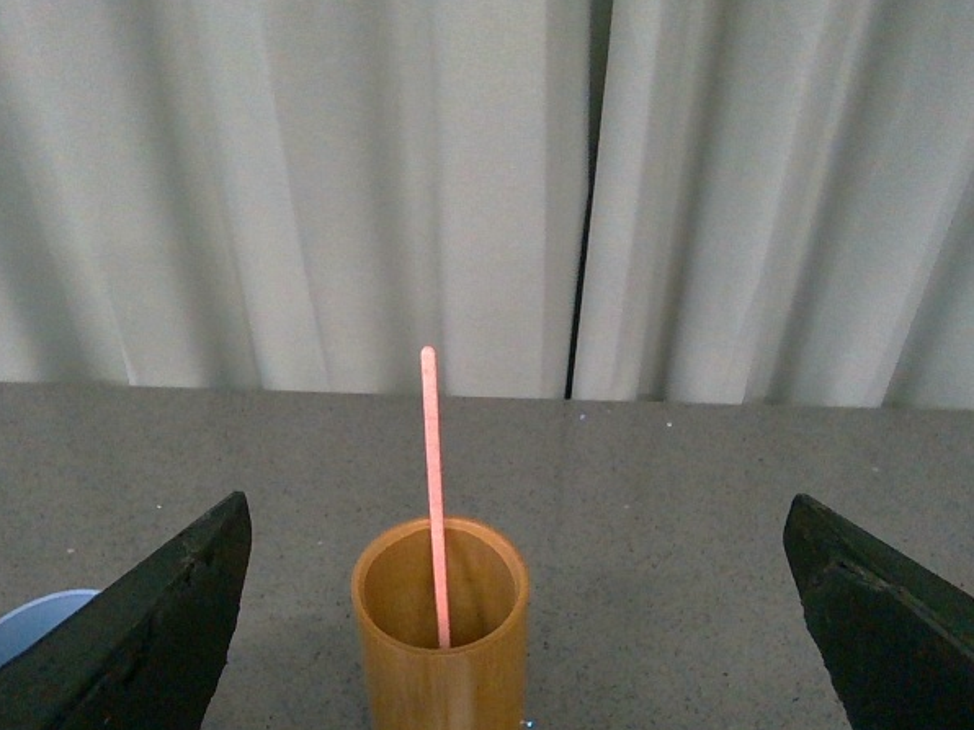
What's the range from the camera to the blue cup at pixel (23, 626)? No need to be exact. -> 29cm
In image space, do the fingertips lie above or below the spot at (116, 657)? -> above
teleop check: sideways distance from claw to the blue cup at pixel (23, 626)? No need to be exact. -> 20cm left
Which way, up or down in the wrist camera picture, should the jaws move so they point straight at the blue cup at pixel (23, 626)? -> down
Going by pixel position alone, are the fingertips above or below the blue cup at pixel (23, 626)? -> above
